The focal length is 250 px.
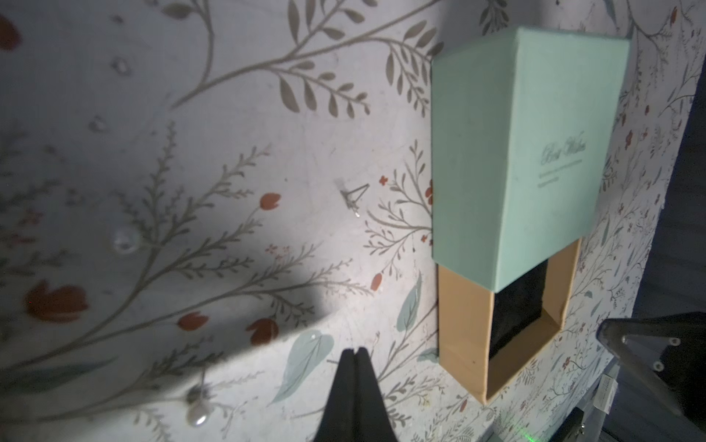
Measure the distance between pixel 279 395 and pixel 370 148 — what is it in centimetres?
10.3

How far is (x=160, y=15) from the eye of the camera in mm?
60

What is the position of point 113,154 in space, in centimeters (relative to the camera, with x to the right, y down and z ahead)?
(-6.0, -1.6, 6.2)

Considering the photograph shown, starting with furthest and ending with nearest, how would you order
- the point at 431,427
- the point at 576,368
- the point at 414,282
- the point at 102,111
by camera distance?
1. the point at 576,368
2. the point at 431,427
3. the point at 414,282
4. the point at 102,111

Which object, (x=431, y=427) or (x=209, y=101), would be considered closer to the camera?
(x=209, y=101)

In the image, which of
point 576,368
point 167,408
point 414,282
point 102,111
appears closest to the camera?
point 102,111

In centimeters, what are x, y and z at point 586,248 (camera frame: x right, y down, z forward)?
(23.7, 2.5, 25.0)

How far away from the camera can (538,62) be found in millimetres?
83

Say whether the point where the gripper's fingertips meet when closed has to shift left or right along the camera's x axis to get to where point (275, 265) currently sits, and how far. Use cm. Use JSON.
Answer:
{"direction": "left", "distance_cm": 2.8}

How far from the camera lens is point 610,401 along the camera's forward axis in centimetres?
43.3

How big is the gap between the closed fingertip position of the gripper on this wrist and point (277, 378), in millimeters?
33

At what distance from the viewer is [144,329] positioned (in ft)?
0.242

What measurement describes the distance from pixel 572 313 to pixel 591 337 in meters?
0.119

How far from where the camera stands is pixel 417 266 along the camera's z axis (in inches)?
5.08

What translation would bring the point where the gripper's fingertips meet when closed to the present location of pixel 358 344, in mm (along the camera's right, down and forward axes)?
(3, 6, 25)

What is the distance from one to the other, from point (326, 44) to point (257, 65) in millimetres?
24

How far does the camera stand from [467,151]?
100 mm

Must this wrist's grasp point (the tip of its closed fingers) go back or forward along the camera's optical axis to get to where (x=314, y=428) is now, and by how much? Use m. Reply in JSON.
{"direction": "forward", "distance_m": 0.023}

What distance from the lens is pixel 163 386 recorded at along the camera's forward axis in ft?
0.262

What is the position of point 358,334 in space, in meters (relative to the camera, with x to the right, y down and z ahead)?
(0.003, 0.051, 0.119)

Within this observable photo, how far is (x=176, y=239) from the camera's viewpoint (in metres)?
0.073

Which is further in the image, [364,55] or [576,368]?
[576,368]

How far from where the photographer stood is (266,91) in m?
0.076

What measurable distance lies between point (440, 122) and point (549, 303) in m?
0.148

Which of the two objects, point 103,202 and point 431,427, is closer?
point 103,202

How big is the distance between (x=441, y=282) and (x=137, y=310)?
12.7cm

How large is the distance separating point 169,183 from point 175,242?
16 millimetres
